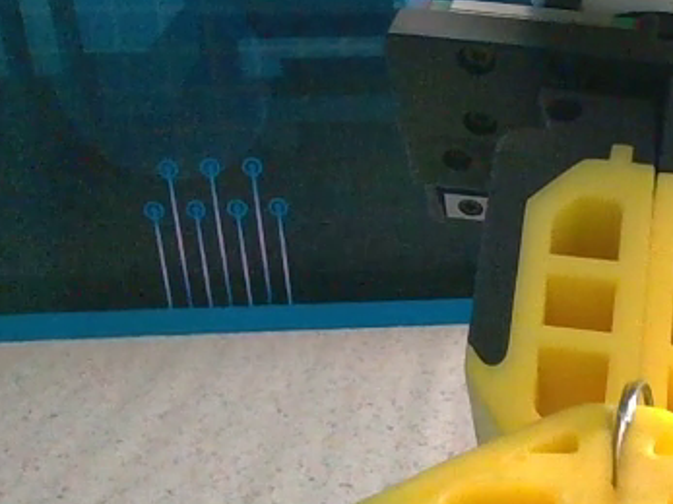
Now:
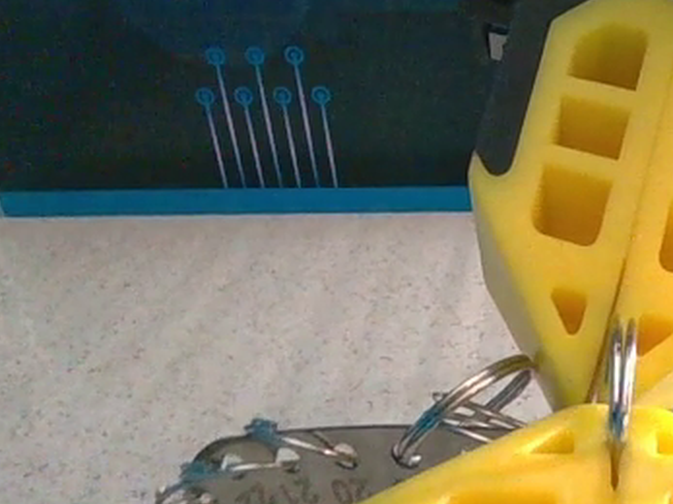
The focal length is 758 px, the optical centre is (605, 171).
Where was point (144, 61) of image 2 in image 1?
[91, 174]
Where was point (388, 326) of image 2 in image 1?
[348, 450]
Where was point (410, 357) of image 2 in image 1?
[372, 483]
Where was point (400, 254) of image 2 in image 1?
[360, 372]
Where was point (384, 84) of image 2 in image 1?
[345, 195]
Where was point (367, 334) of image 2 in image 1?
[325, 459]
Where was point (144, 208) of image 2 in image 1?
[78, 331]
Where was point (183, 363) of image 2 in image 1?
[114, 501]
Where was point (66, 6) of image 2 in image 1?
[11, 119]
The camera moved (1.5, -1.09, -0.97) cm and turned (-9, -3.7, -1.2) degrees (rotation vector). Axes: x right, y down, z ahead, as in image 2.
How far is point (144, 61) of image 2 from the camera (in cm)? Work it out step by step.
Match in image 1: (91, 174)
Lens distortion: too large to triangulate
Estimated depth ≈ 69.2 cm
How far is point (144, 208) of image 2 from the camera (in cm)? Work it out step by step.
Match in image 1: (78, 331)
Lens distortion: too large to triangulate
Estimated depth ≈ 70.6 cm
